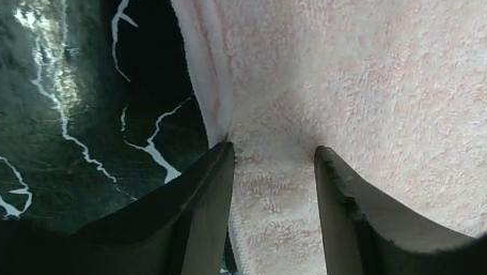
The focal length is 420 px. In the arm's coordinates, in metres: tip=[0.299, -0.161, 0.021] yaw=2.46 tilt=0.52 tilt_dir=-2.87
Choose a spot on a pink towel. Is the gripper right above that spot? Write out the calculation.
Pink towel: pixel (430, 39)
Going straight down, the gripper lands at: (270, 156)
Offset right in the image ≈ 0.059 m
Offset up in the image ≈ 0.039 m
Image right, in the arm's axes = (cos(yaw), sin(yaw)) = (cos(2.46), sin(2.46)) = (-0.777, 0.630)
Image up, in the arm's axes = (-sin(yaw), cos(yaw)) = (-0.630, -0.777)
Move = offset right · image right + offset up · image up = 0.059 · (-0.777, 0.630) + 0.039 · (-0.630, -0.777) = (-0.070, 0.007) m
Target = tip + move = (0.299, -0.161) + (-0.070, 0.007) = (0.229, -0.154) m
Distance to move = √((-0.070)² + 0.007²) = 0.070 m
Lined up (within 0.02 m)? 0.070 ≥ 0.02, so no
